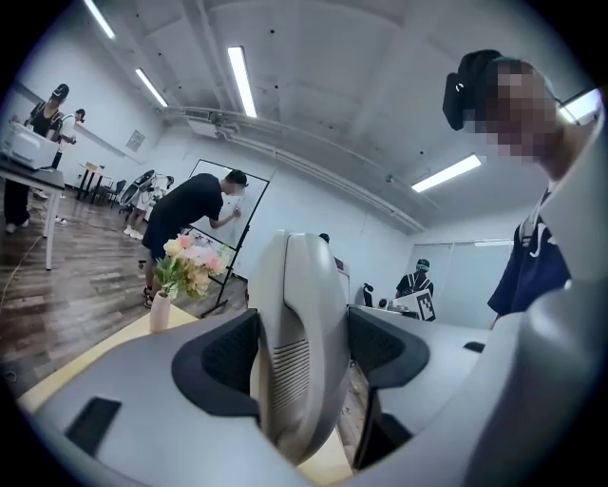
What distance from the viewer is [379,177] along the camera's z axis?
10.871ft

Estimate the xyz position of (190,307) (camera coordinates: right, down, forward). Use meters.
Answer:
(-1.409, 0.834, 1.420)

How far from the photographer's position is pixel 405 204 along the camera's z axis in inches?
132.02

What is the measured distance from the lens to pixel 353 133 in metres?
2.654

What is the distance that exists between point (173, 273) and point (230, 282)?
9.113 ft

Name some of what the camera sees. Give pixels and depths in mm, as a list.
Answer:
- whiteboard [248, 202]: 1599 mm

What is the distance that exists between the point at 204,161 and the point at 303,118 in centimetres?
245.3

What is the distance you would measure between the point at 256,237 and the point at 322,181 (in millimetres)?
2115

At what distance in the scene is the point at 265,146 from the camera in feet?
8.864

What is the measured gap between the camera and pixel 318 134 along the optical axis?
3093mm

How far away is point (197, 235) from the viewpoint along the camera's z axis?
9.089 feet

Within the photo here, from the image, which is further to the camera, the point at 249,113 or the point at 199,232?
the point at 199,232

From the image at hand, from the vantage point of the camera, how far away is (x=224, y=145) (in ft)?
10.705

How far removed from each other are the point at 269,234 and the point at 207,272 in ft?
9.588

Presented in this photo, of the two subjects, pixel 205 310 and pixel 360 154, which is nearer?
pixel 205 310

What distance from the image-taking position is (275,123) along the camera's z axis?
218.8cm

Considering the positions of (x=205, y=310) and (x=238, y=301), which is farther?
(x=238, y=301)

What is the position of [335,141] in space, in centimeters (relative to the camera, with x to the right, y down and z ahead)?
(79.8, -246.7, 308.8)
